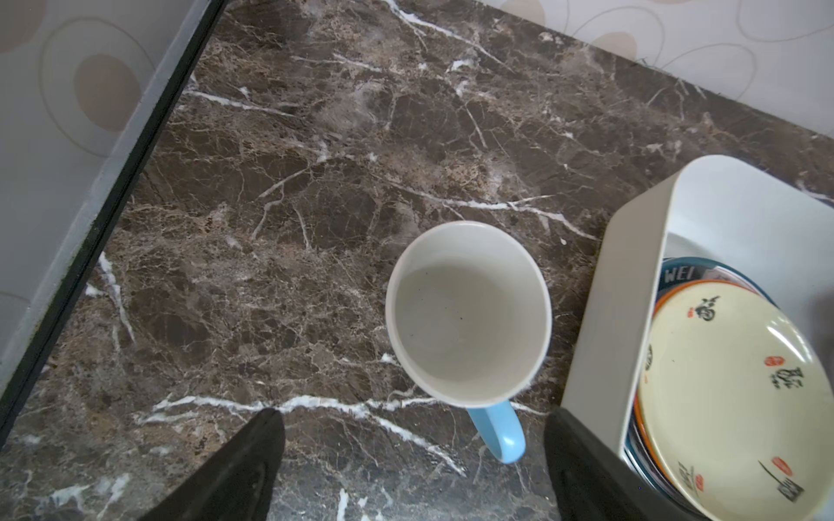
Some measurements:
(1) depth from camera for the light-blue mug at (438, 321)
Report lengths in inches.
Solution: 9.3 in
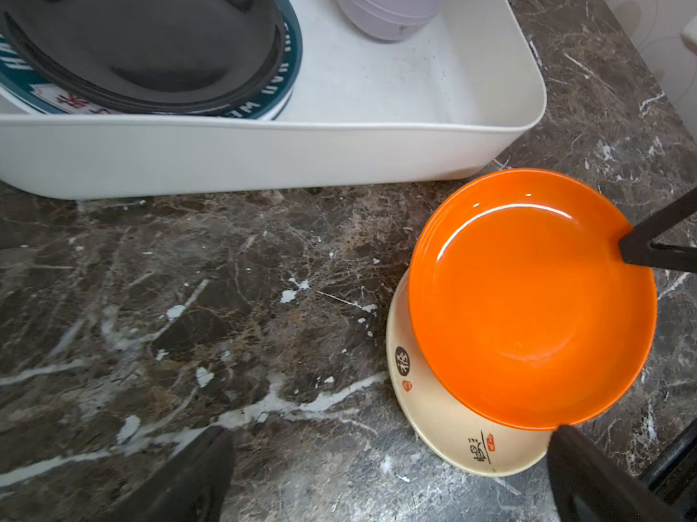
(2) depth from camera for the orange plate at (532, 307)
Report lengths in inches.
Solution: 8.4 in
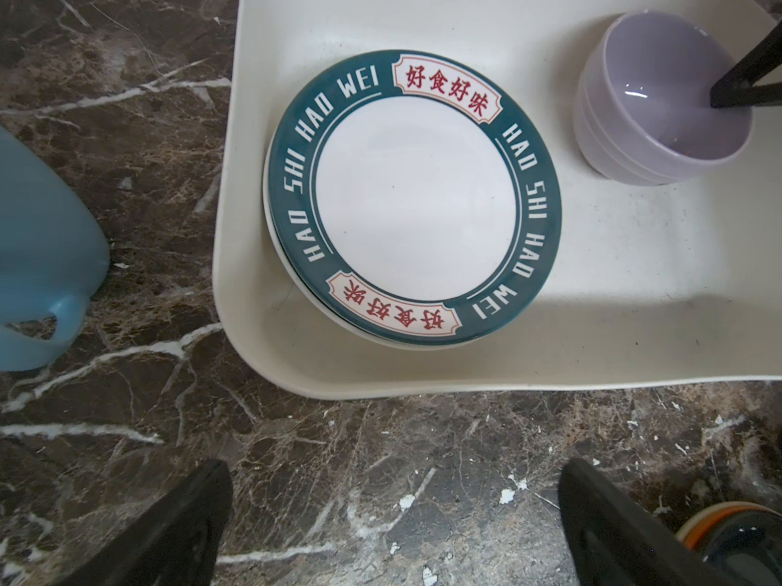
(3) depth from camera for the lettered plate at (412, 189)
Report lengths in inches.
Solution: 8.4 in
